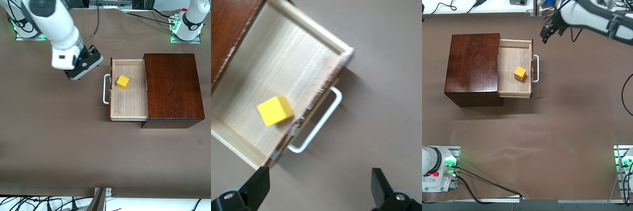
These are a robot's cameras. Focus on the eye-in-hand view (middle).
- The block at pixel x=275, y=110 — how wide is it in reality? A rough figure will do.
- Around 65 millimetres.
